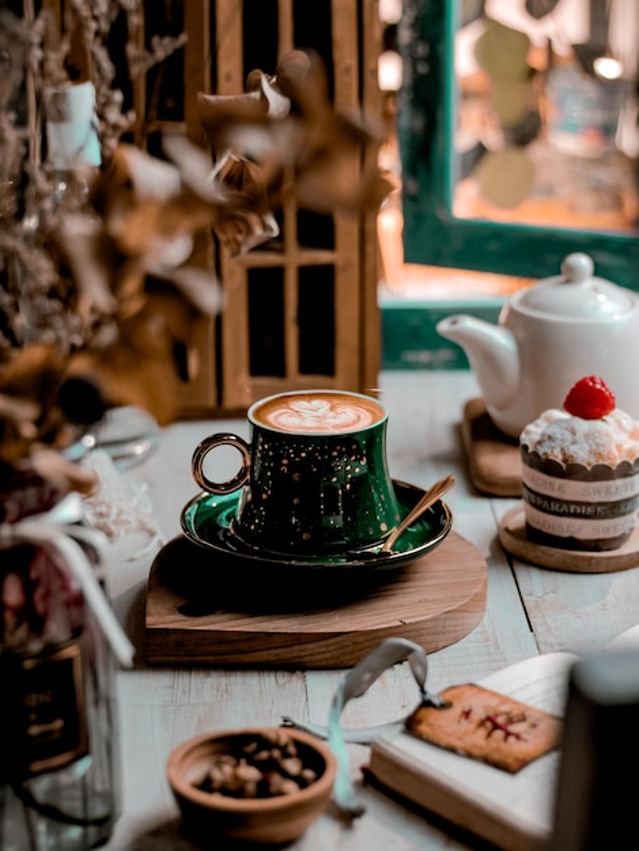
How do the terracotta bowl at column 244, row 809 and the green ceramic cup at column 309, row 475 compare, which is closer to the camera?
the terracotta bowl
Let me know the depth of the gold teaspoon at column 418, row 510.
122.1 centimeters
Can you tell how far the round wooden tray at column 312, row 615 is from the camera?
116.1 centimeters
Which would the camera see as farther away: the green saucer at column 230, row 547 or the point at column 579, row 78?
the point at column 579, row 78
